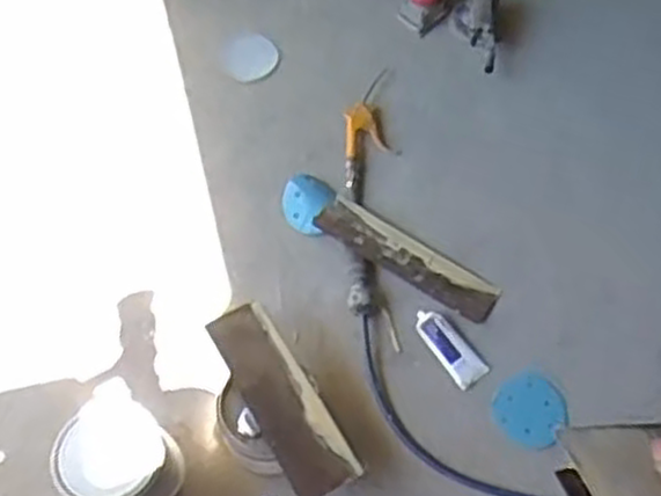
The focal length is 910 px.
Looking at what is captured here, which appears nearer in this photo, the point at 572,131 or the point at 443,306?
the point at 443,306

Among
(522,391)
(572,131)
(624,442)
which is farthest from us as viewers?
(572,131)

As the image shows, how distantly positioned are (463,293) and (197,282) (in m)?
0.442

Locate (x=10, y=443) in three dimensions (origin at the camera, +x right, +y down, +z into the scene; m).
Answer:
(-0.499, 0.305, 1.442)

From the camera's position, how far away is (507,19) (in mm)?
1902

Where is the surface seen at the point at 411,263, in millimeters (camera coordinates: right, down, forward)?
(137, 26, 1534)

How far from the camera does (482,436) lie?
4.570ft

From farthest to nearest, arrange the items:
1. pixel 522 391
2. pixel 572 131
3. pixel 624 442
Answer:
pixel 572 131
pixel 522 391
pixel 624 442

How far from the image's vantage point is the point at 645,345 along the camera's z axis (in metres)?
1.505

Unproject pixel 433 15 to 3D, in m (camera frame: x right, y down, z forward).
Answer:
(0.199, -0.448, 1.753)

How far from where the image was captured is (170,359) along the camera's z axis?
4.731 feet

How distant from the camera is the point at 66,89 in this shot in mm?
1579

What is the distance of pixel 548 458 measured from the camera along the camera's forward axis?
1.352m

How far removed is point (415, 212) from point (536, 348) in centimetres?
30.9

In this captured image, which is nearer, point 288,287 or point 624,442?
point 624,442

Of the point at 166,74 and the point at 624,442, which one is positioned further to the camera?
the point at 166,74

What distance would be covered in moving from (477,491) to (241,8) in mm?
966

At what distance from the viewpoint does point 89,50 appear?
5.254 feet

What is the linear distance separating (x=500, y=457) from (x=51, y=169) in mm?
879

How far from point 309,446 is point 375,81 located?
2.535 ft

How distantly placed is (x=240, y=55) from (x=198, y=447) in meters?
0.736

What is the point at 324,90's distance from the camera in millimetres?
1732

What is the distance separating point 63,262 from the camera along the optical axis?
5.111 feet
